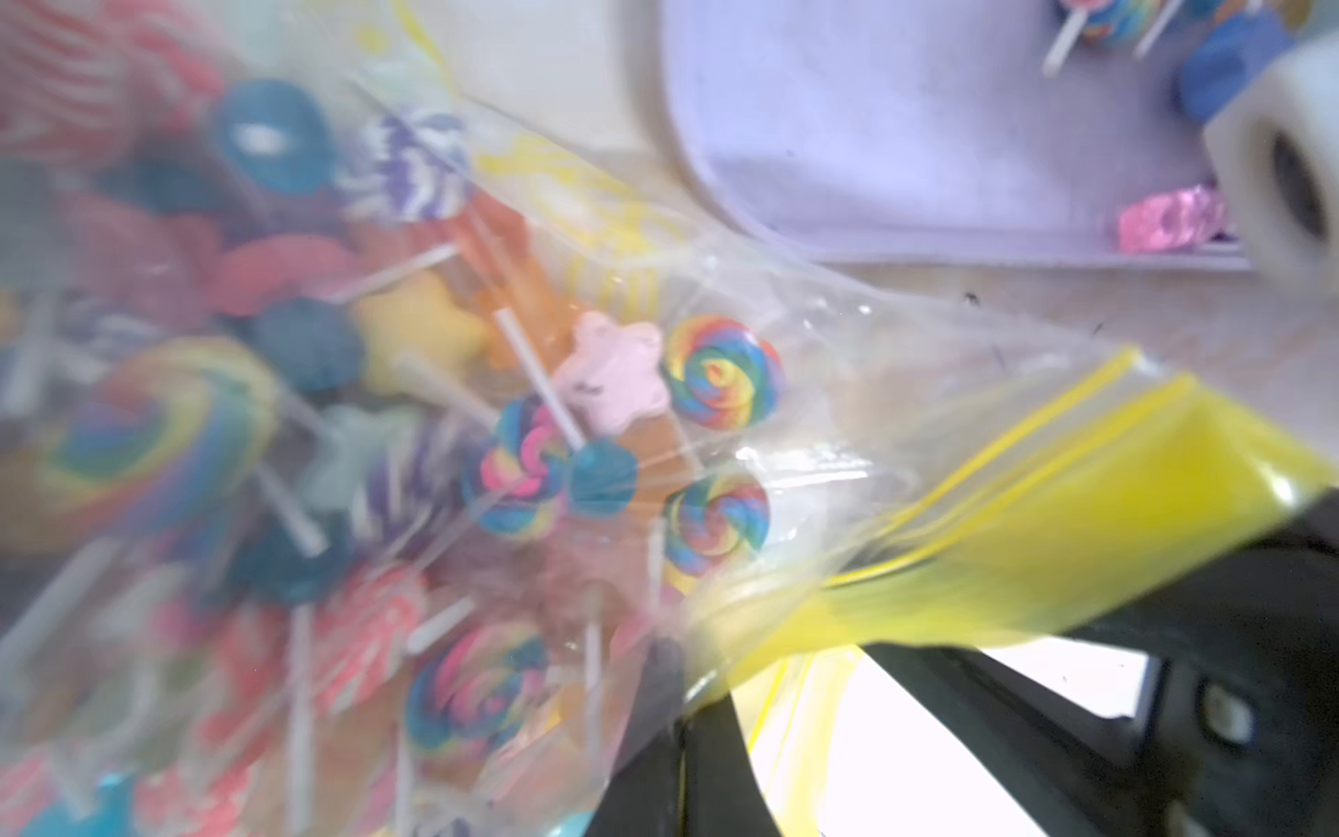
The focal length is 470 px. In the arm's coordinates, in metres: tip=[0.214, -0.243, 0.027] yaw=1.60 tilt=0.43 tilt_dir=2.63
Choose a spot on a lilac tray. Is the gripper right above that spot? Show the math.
Lilac tray: pixel (876, 132)
Spot straight below the gripper: (656, 622)
Offset right in the image: about 0.051 m
Offset up in the image: about 0.107 m
Image right, in the arm's axes = (cos(yaw), sin(yaw)) = (cos(1.60), sin(1.60)) = (-0.029, 1.000)
Image up, in the arm's axes = (-sin(yaw), cos(yaw)) = (-1.000, -0.029)
Move = offset right * image right + offset up * image up = 0.051 * (-0.029, 1.000) + 0.107 * (-1.000, -0.029) = (-0.108, 0.048) m
Target = tip + move = (0.214, -0.243) + (-0.108, 0.048) = (0.106, -0.195) m
Distance to move = sqrt((-0.108)^2 + 0.048^2) = 0.118 m
Lined up (within 0.02 m)? 0.118 >= 0.02, so no
